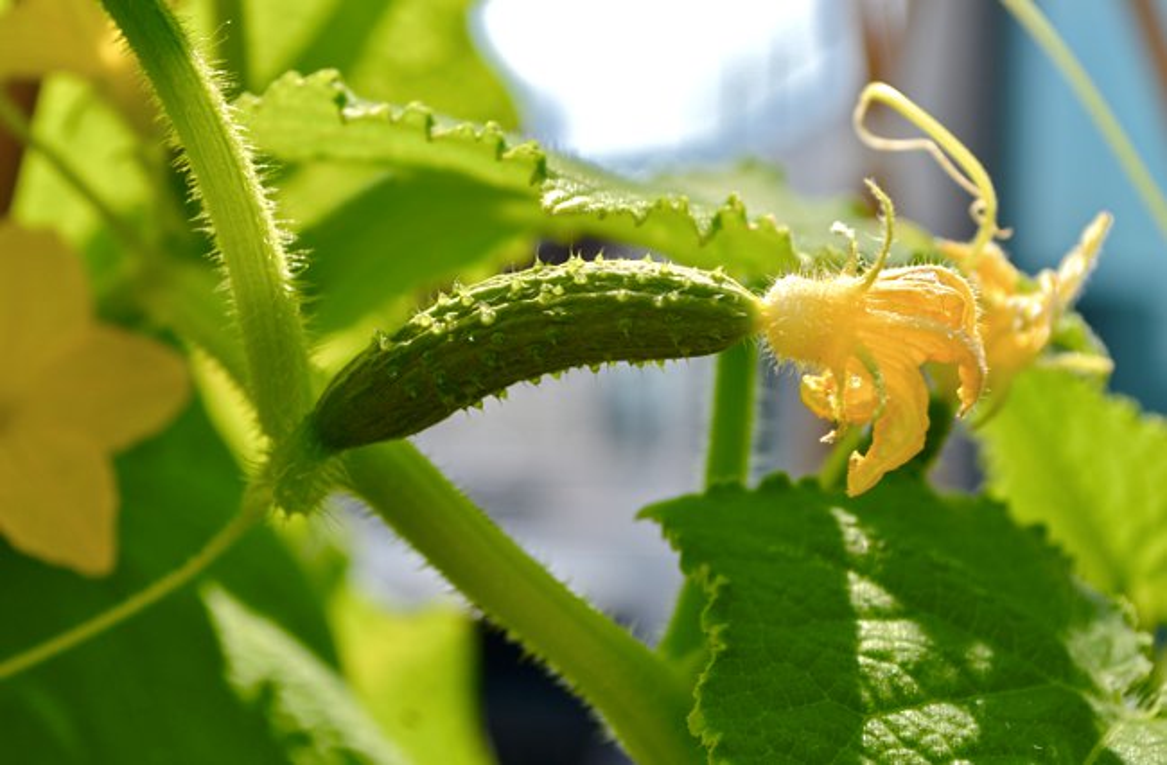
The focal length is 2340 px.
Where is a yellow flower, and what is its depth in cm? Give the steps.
Pixel: (877, 351)
Edge pixels: (873, 185), (909, 458)
Apparent span = √((909 − 873)² + (458 − 185)²) = 275 px
Real span ≈ 2.8 cm
Distance from the camera = focal length × real span / apparent span = 2340 × 2.8 / 275 = 23.8 cm
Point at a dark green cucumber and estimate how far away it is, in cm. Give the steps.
Pixel: (526, 342)
Edge pixels: (318, 403), (738, 284)
Apparent span = √((738 − 318)² + (403 − 284)²) = 437 px
Real span ≈ 4.3 cm
Distance from the camera = focal length × real span / apparent span = 2340 × 4.3 / 437 = 23.0 cm
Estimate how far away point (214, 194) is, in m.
0.24
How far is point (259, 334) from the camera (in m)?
0.25
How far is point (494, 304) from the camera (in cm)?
23.2
